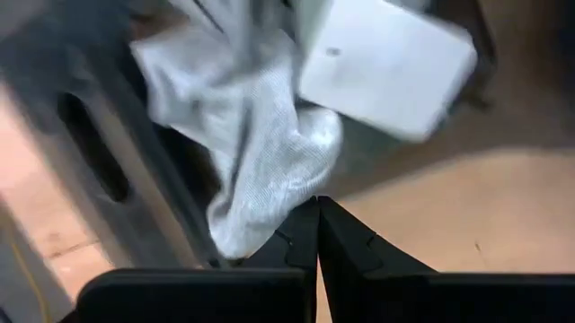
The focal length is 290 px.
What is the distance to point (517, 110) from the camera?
140 millimetres

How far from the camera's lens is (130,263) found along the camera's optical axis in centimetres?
21.3

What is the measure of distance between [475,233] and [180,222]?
0.18 metres

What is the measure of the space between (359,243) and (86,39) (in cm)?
18.8

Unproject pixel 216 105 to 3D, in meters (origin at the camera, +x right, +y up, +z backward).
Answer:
(-0.028, 0.022, -0.111)

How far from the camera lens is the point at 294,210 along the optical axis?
0.300 feet

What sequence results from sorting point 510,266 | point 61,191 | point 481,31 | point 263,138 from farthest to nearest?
point 61,191, point 510,266, point 481,31, point 263,138

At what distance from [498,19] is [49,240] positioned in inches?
13.65

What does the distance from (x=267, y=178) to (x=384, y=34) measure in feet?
0.19

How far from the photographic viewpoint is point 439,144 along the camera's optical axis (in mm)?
153

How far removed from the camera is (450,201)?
0.526 feet

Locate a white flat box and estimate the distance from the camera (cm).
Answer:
[386,67], 8.9 cm

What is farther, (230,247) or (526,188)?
(526,188)

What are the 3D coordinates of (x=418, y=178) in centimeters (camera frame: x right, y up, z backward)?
(7.1, -0.8, -16.1)

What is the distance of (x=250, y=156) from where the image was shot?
0.10 metres

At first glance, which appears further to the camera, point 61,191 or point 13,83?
point 61,191

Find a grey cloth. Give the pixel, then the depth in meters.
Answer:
(256, 148), 0.098 meters

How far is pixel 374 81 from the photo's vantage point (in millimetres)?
91

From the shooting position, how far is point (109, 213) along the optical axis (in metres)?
0.20
